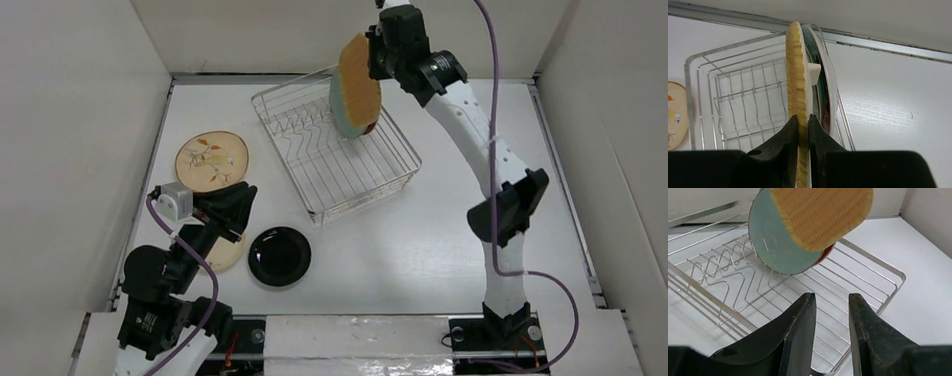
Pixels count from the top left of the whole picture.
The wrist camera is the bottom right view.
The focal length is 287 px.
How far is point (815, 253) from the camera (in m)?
0.584
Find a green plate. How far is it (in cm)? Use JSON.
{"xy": [778, 238], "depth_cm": 61.2}
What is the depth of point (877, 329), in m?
0.093
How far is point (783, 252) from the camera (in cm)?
61.2
